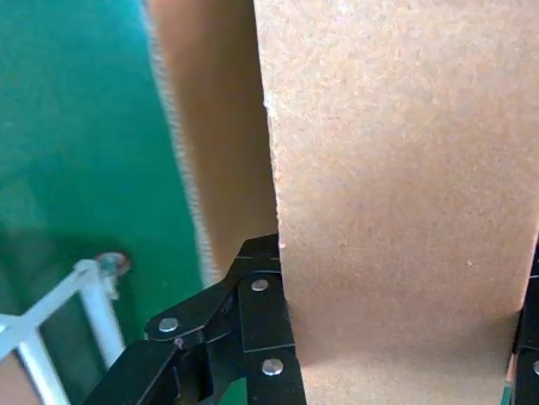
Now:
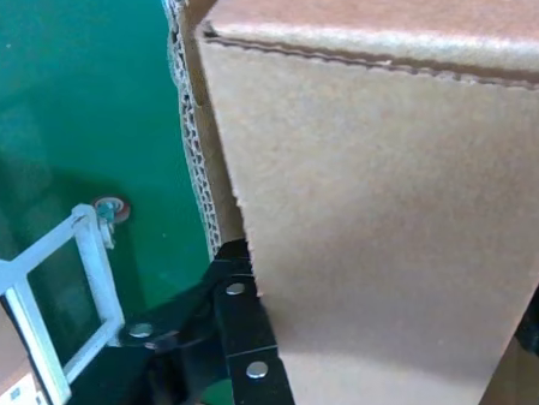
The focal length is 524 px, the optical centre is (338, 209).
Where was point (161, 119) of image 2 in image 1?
[150, 172]
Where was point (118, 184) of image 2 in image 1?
[116, 239]
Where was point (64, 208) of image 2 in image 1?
[67, 268]
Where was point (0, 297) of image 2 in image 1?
[14, 350]
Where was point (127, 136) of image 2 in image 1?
[120, 192]
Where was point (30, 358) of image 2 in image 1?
out of view
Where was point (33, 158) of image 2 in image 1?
[34, 225]
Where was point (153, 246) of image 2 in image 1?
[153, 296]
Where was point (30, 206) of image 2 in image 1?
[35, 272]
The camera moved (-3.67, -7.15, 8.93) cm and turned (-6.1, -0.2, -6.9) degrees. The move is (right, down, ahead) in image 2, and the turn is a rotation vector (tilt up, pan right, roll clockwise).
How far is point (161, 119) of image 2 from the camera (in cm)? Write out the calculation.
Match in image 1: (150, 172)
Lens distortion: small
Corrected for the turn = (150, 172) rotated by (6.1, 0.2, 6.9) degrees = (158, 93)
Disparity in y = 93 - 119 = -26 px
Pixels from centre = 93 - 209 = -116 px
Depth = (focal length · move down - pixels from centre · move ahead) / disparity = (524 · (-7.15) - (-116) · 8.93) / (-26) = (-3746.6 - (-1035.88)) / (-26) = -2710.72 / (-26) = 104.3 cm
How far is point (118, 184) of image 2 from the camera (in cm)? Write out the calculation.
Match in image 1: (116, 239)
Lens distortion: small
Corrected for the turn = (116, 239) rotated by (6.1, 0.2, 6.9) degrees = (119, 156)
Disparity in y = 156 - 184 = -28 px
Pixels from centre = 156 - 209 = -53 px
Depth = (focal length · move down - pixels from centre · move ahead) / disparity = (524 · (-7.15) - (-53) · 8.93) / (-28) = (-3746.6 - (-473.29)) / (-28) = -3273.31 / (-28) = 116.9 cm
